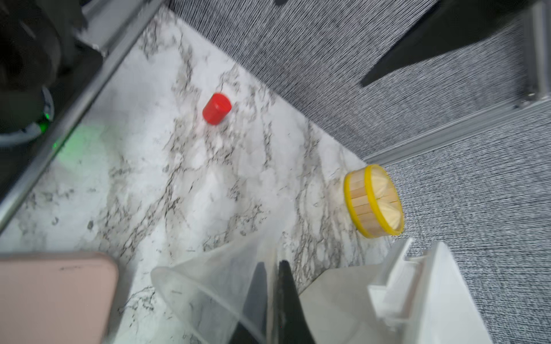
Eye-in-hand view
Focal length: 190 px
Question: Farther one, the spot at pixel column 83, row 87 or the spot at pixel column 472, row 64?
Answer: spot at pixel column 472, row 64

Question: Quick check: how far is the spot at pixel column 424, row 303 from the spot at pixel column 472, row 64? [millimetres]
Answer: 532

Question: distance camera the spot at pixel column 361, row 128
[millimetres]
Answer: 609

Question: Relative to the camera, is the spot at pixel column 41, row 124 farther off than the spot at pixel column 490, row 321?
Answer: No

